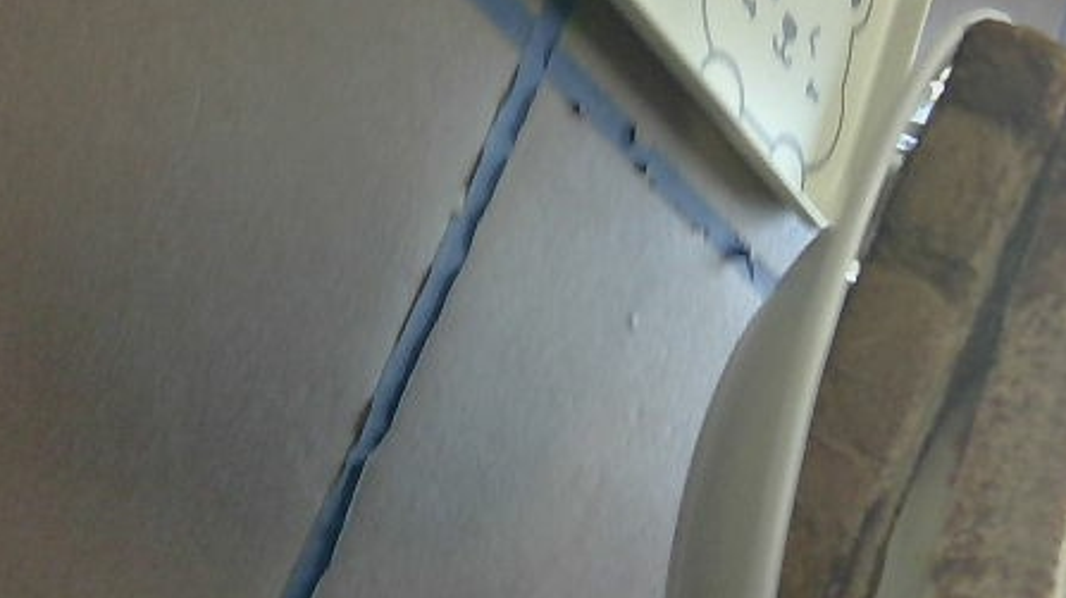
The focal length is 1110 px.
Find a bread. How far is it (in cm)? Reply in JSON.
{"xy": [955, 203], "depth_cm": 16.3}
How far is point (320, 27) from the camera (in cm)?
21.9
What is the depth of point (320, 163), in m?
0.22
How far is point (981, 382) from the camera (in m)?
0.15
